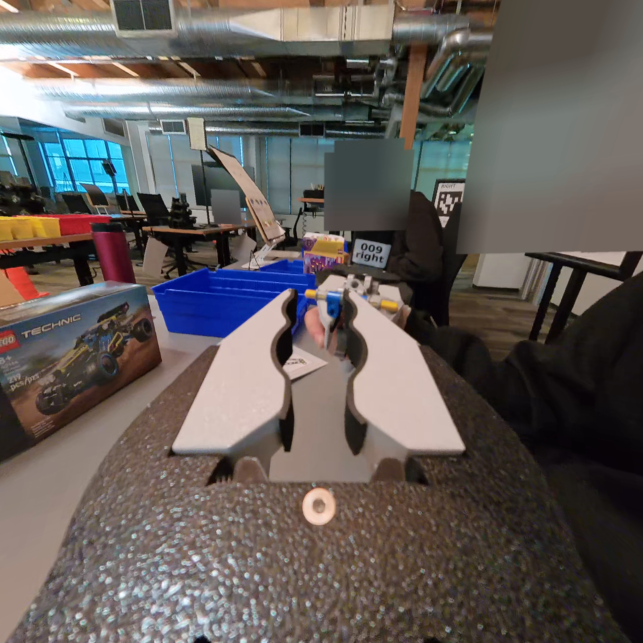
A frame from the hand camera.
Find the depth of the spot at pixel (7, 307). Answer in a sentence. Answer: Relative to the camera, the spot at pixel (7, 307) sits at a depth of 30.8 centimetres.
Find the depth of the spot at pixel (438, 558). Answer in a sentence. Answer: Relative to the camera, the spot at pixel (438, 558) sits at a depth of 4.4 centimetres.
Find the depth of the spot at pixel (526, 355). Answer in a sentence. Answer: Relative to the camera, the spot at pixel (526, 355) sits at a depth of 34.7 centimetres.
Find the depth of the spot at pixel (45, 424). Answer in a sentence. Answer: Relative to the camera, the spot at pixel (45, 424) sits at a depth of 31.6 centimetres.
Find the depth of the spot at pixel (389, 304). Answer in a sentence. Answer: Relative to the camera, the spot at pixel (389, 304) sits at a depth of 16.8 centimetres.
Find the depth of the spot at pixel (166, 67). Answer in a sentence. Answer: Relative to the camera, the spot at pixel (166, 67) sits at a depth of 489.3 centimetres.
